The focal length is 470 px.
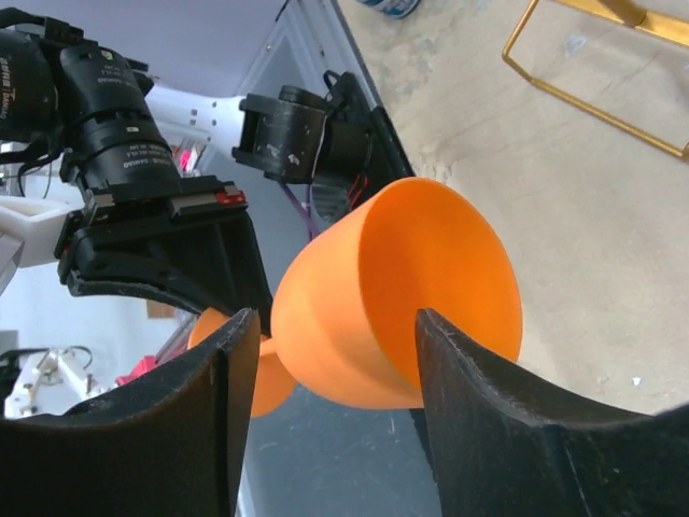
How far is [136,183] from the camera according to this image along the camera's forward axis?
254 mm

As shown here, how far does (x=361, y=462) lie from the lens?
1.733 feet

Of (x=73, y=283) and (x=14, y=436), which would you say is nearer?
(x=14, y=436)

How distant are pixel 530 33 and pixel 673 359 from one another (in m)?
0.27

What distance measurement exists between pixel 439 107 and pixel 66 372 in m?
0.99

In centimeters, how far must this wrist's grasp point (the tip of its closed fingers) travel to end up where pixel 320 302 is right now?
2.0

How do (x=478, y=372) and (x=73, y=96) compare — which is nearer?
(x=478, y=372)

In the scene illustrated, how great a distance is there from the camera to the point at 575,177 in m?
0.36

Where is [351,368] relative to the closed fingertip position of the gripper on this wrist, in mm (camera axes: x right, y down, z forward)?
(5, 21, 14)

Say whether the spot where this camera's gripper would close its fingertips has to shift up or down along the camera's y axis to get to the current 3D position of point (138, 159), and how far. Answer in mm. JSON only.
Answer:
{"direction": "up", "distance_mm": 75}

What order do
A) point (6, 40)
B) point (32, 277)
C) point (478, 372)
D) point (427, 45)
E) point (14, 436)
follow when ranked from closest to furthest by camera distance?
point (14, 436)
point (478, 372)
point (6, 40)
point (427, 45)
point (32, 277)

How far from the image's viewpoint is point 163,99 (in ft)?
1.57

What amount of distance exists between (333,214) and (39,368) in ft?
2.78

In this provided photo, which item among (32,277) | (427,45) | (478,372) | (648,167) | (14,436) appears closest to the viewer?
(14,436)

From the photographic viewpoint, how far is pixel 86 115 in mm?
269

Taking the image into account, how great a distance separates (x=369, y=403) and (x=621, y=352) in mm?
243

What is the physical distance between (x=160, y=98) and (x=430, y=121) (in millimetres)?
275

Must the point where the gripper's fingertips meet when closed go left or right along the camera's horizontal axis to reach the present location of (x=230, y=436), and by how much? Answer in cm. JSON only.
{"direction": "left", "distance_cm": 2.3}

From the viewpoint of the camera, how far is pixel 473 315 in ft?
0.60

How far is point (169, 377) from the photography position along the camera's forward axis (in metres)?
0.09

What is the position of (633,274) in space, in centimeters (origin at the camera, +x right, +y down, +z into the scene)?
(20.2, 1.1, 32.5)

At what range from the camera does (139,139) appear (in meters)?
0.28

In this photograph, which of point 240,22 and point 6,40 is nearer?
point 6,40

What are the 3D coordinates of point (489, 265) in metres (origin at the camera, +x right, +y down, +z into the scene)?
(0.058, 0.003, 0.188)

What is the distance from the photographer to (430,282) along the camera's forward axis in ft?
0.60

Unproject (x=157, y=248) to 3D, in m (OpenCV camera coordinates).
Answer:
(-0.106, -0.006, 0.263)

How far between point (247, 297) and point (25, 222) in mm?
123
